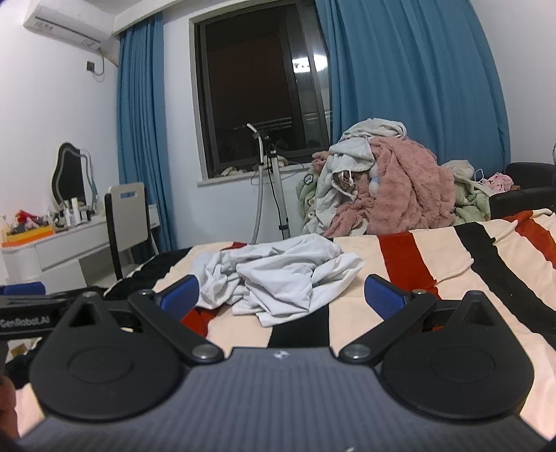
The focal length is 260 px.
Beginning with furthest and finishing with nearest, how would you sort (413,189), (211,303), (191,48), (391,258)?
(191,48), (413,189), (391,258), (211,303)

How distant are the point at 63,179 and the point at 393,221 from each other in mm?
1837

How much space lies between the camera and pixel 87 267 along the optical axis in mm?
1197

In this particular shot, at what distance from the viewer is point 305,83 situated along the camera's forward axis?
5.522ft

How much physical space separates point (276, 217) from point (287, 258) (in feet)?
3.88

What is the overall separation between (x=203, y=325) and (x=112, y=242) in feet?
3.39

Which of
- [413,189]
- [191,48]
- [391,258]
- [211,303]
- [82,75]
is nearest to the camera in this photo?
[211,303]

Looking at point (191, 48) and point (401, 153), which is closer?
point (401, 153)

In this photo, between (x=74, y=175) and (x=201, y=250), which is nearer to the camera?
(x=201, y=250)

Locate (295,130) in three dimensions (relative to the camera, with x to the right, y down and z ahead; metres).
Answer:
(0.089, -0.610, 1.766)

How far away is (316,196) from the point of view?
51.43 inches

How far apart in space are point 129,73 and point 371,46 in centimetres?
188.0

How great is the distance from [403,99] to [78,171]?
219.6 cm

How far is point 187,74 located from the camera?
168.3 cm

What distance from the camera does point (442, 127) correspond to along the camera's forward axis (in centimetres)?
138.6

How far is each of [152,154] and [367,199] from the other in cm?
152.7

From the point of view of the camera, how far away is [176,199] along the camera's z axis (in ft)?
6.08

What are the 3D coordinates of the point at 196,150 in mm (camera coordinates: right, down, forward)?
(-637, -483, 1782)

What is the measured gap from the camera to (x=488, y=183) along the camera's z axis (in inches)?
43.93

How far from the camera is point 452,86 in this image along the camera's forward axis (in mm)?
1310

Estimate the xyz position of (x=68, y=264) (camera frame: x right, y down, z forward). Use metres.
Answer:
(-1.019, 0.233, 0.893)

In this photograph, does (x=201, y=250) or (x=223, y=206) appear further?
(x=223, y=206)

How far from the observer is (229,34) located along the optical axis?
1.65 meters
